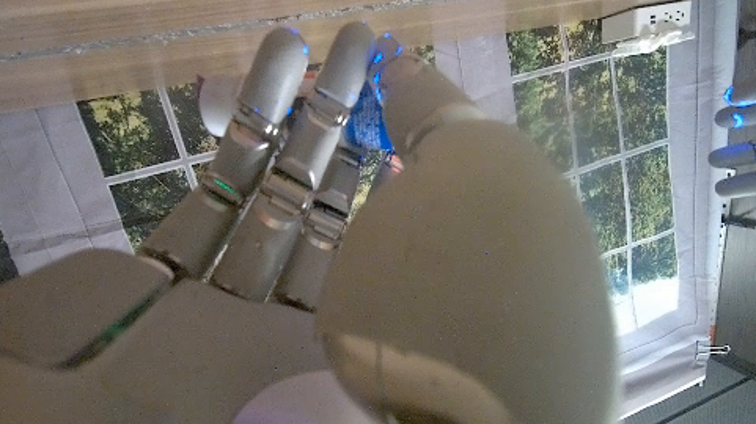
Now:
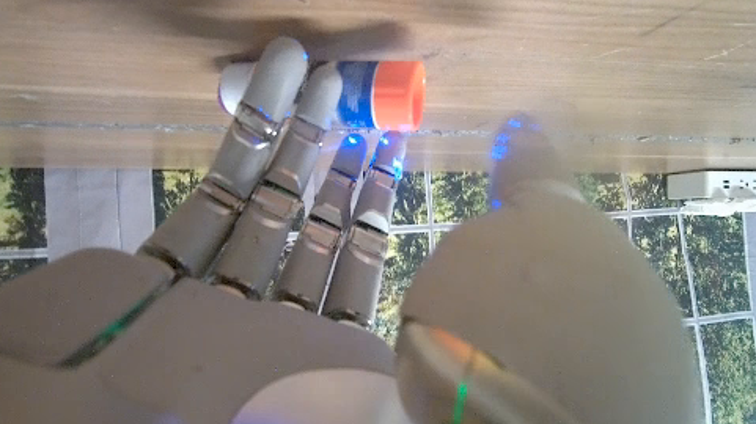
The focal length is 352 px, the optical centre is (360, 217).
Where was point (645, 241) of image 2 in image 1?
[580, 90]
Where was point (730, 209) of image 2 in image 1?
[655, 45]
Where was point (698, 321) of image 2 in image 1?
[624, 155]
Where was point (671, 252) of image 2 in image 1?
[604, 96]
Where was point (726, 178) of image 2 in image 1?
[653, 13]
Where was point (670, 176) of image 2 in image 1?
[604, 20]
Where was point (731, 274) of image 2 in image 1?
[654, 107]
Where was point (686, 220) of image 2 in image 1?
[617, 63]
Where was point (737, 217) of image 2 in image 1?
[662, 51]
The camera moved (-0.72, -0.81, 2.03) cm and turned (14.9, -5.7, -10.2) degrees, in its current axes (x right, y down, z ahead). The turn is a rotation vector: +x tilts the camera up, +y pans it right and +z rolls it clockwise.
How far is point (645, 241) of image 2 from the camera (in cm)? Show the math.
Match in image 1: (580, 90)
Lens distortion: small, but non-square pixels can throw off triangulation
Depth by eye: about 66.5 cm
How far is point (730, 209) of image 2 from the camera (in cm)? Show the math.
Match in image 1: (655, 45)
Lens distortion: small, but non-square pixels can throw off triangulation
Depth by eye: about 62.9 cm
